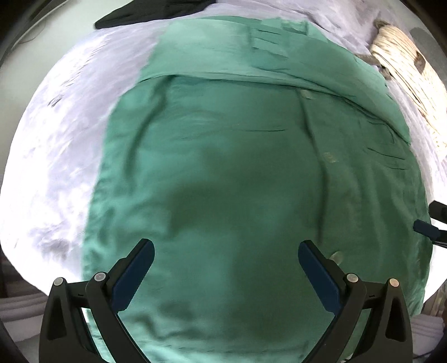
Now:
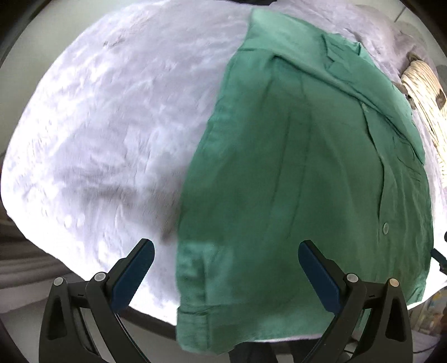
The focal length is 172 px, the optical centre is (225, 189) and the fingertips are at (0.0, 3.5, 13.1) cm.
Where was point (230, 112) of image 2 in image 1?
[110, 168]
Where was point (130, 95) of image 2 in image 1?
[57, 163]
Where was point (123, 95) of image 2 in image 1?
[54, 162]
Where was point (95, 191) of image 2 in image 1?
[48, 246]
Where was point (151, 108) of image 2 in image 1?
[70, 172]
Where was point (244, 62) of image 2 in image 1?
[127, 102]
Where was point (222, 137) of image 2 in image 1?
[106, 195]
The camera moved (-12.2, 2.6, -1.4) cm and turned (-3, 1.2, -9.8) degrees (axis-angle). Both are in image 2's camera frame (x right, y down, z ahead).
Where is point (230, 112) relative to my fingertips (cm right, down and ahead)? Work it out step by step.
Same point in image 1: (110, 168)
Lens distortion: too large to triangulate
Depth: about 16.9 cm
Right of the camera: about 0.6 cm
Down from the camera: about -8.2 cm
Offset = (right, down, depth) - fingertips = (0.6, -8.2, 16.9) - (0.0, 3.5, 13.1) = (0.6, -11.7, 3.8) cm
Between the fingers? no
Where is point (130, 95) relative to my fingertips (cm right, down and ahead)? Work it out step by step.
Same point in image 1: (57, 163)
Lens distortion: too large to triangulate
Depth: about 17.2 cm
Right of the camera: about -12.2 cm
Down from the camera: about -12.1 cm
Offset = (right, down, depth) - fingertips = (-12.2, -12.1, 17.2) - (0.0, 3.5, 13.1) = (-12.2, -15.6, 4.1) cm
Between the fingers? no
